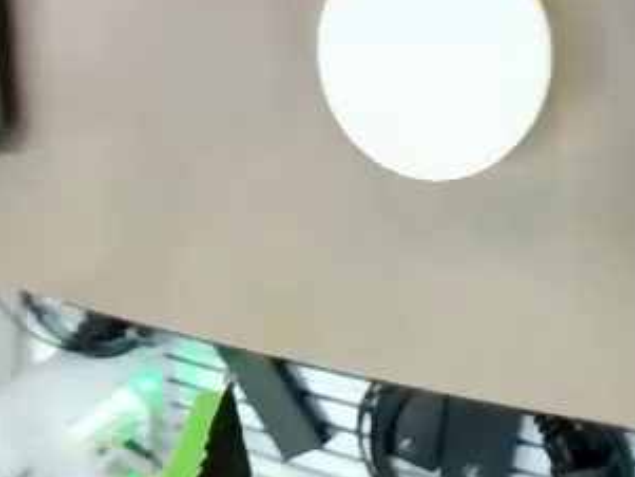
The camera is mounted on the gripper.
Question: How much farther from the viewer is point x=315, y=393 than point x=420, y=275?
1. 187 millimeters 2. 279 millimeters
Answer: 2

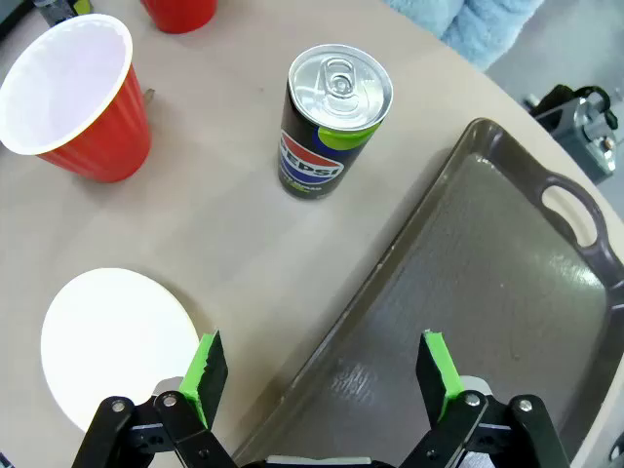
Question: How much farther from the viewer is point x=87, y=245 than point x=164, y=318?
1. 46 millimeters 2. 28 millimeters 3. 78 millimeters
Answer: 1

